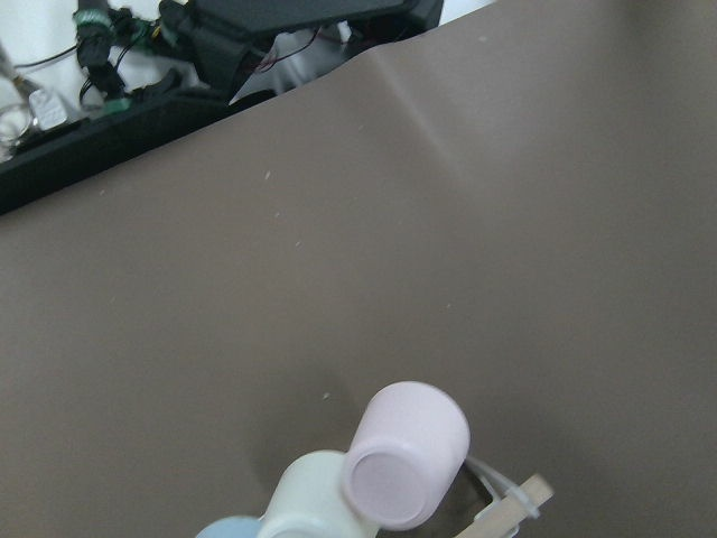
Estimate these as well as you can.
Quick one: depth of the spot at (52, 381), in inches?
18.3 inches.
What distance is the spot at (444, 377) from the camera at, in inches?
18.2 inches.
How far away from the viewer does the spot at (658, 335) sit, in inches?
18.6 inches.
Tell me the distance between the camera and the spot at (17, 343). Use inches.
18.6 inches.
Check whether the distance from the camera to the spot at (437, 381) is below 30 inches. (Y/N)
Y.
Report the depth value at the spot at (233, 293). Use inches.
19.1 inches.
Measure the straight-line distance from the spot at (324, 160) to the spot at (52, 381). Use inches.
12.7 inches.
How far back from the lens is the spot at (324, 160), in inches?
20.5 inches.
